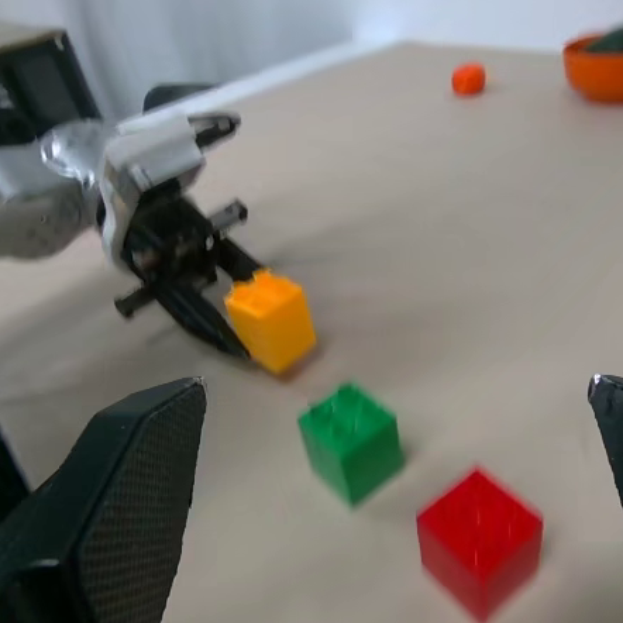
### Looking at the picture, what's the actual width of the red cube at [479, 540]?
(A) 0.065 m (B) 0.026 m (C) 0.041 m
C

### Please tell me the depth of the red cube at [479, 540] as seen from the camera.
(A) 0.063 m (B) 0.174 m (C) 0.289 m (D) 0.105 m
B

